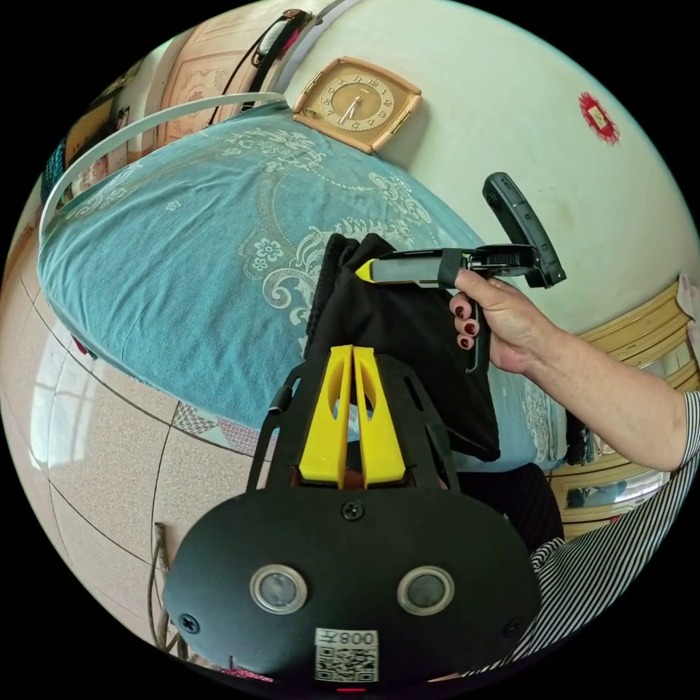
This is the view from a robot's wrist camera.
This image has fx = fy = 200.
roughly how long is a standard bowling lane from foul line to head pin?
About 18.3 m (60 ft)
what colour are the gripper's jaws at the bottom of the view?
The gripper's jaws are yellow.
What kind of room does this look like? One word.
Bedroom
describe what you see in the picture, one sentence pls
A fisheye view shows a person using a hand-held gripper on a piece of black fabric on a bed, with a square-framed clock at the far side and another gripper in the foreground.
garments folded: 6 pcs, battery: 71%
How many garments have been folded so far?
6 garments have been folded so far.
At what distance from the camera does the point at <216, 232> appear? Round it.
About 21 cm
